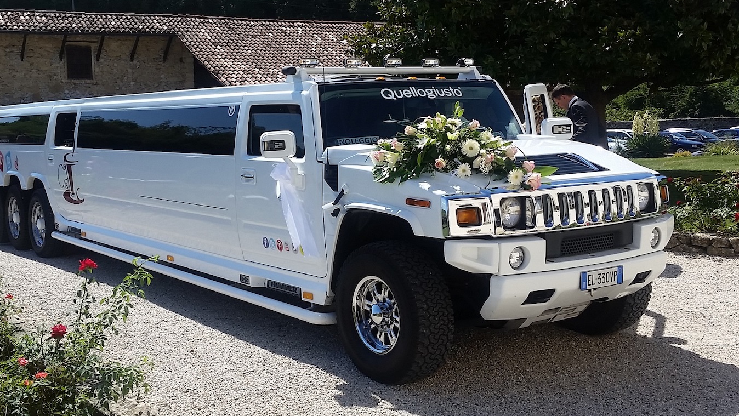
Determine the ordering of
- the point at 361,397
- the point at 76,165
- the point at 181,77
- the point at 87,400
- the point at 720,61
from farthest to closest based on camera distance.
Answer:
the point at 181,77, the point at 720,61, the point at 76,165, the point at 361,397, the point at 87,400

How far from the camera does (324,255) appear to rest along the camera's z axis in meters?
5.83

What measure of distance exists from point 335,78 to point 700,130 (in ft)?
123

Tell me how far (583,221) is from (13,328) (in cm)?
393

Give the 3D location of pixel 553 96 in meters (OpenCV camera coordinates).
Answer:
(1.93, -1.18, 8.69)

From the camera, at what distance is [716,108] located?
163ft

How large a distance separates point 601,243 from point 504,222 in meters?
0.89

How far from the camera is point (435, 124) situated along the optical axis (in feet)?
16.9

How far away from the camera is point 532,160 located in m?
5.44

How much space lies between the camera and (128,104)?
850 centimetres

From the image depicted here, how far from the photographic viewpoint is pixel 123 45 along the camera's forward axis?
2998 cm

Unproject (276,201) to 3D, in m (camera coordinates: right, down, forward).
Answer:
(-0.72, -0.05, 6.20)

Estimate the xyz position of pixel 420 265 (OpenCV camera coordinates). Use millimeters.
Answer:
(321, 364, 5173)

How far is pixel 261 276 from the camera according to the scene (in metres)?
6.48

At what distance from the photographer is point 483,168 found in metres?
5.02

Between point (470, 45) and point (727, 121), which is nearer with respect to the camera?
point (470, 45)

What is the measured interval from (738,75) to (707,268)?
6681 mm

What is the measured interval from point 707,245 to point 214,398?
271 inches

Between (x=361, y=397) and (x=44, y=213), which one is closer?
(x=361, y=397)

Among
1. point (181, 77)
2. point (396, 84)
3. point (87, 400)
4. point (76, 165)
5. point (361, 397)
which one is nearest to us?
point (87, 400)

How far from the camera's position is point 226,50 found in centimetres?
2933

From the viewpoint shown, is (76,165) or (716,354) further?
(76,165)

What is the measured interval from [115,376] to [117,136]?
4892 mm
